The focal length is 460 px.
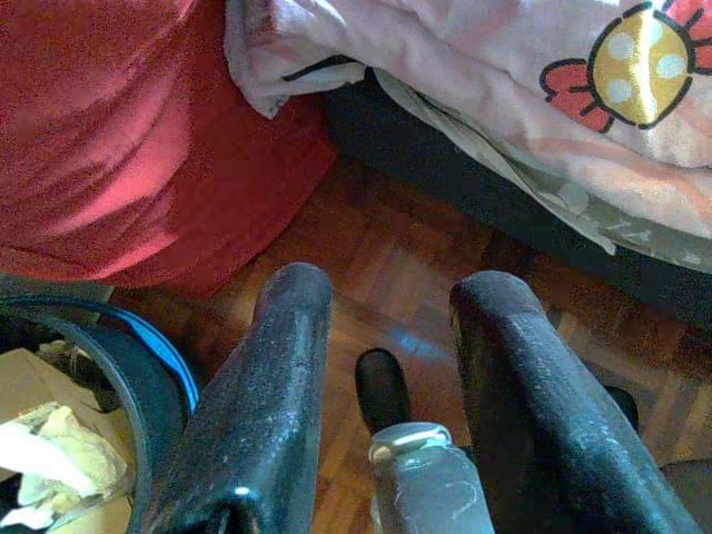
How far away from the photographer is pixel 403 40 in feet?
1.085

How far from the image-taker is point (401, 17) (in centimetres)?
32.0

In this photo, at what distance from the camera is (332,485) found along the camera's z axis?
0.684 meters

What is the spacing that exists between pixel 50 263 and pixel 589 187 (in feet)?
1.417

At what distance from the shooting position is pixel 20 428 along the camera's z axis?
1.669 ft

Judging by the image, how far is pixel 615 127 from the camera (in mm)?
309

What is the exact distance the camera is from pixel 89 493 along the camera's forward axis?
1.648 ft

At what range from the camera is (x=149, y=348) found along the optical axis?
0.540 metres

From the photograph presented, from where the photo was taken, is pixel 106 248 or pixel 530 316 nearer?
pixel 530 316

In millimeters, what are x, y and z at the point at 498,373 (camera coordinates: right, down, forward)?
(22, 17, 72)

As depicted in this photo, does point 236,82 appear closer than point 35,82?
No

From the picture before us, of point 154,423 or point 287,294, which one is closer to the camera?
point 287,294

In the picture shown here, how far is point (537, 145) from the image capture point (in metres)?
0.347

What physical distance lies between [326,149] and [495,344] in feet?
2.108

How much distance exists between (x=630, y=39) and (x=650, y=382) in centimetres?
57.8

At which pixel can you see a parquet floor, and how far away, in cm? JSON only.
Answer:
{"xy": [445, 256], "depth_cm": 70.7}

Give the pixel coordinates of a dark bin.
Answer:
(124, 413)

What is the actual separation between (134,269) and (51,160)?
0.711 feet

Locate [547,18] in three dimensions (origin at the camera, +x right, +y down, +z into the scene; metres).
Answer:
(0.118, -0.155, 0.284)
